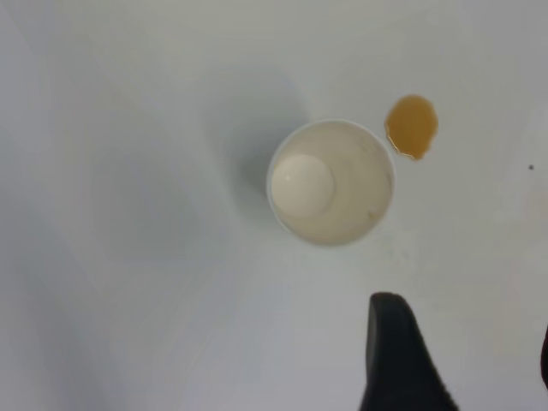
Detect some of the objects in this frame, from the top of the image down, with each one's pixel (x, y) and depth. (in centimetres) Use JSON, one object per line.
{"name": "brown liquid spill", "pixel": [411, 126], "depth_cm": 48.4}
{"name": "white cup", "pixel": [332, 181], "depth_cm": 47.1}

